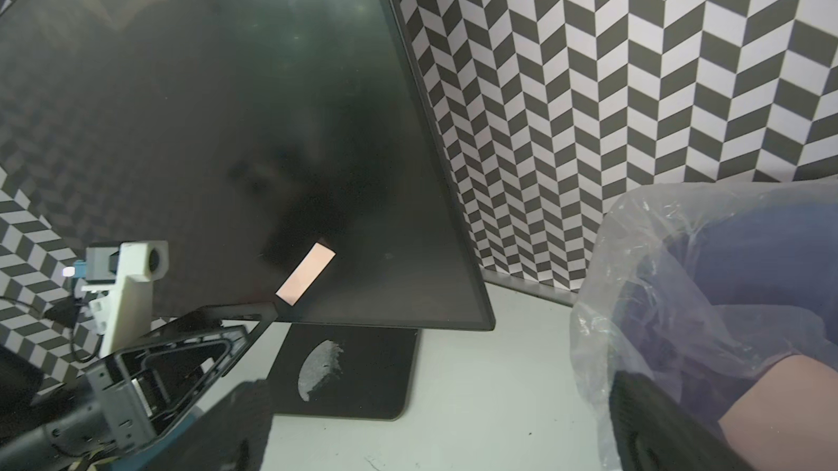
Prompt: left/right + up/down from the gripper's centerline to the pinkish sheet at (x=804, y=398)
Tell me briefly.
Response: About 22.7 cm right and 10.7 cm down.

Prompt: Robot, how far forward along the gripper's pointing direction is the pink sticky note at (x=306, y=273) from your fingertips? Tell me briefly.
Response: Close to 19.9 cm.

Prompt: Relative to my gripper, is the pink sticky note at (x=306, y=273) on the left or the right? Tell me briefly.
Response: Should be left.

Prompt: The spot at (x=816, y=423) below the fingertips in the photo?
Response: Yes.

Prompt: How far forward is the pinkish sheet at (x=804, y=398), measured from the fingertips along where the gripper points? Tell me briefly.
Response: 7.2 cm or so.

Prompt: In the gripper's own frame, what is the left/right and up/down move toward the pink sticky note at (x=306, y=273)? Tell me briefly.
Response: Move the gripper 10.1 cm left and 12.8 cm down.

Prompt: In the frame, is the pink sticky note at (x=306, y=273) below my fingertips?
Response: No.

